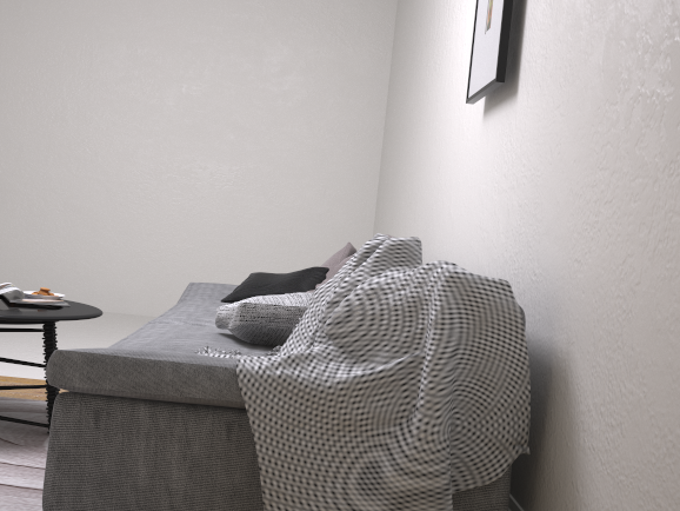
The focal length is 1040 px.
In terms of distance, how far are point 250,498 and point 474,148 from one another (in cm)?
193

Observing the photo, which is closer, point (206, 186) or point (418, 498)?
point (418, 498)

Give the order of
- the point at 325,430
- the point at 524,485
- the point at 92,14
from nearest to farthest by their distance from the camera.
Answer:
the point at 325,430, the point at 524,485, the point at 92,14

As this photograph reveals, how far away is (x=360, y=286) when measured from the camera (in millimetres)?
2539

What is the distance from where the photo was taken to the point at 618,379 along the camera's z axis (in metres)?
1.99

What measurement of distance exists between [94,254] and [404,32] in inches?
123

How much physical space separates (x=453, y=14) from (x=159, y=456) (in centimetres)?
314

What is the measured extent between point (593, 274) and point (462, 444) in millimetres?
512

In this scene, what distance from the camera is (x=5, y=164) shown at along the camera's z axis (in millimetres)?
8511

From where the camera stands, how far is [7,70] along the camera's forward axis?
8.49 metres

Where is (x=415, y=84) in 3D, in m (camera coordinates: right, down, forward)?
(0.47, -1.06, 6.38)

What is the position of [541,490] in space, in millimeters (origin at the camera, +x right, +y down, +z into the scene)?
(476, 552, 2473)

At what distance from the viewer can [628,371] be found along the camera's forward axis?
193 cm

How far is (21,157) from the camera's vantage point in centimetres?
851

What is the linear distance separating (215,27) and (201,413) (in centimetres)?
657

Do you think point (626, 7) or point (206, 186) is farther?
point (206, 186)

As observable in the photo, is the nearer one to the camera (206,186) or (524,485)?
(524,485)

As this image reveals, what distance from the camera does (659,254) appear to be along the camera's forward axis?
1.83 metres

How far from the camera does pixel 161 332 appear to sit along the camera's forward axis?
3315 millimetres

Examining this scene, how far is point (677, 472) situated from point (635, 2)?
97 cm

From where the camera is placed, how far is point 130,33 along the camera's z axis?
852cm

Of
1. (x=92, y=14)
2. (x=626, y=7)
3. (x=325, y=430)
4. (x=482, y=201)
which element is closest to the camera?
(x=626, y=7)

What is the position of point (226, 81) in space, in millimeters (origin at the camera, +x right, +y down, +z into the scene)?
(-937, -1434, 8564)
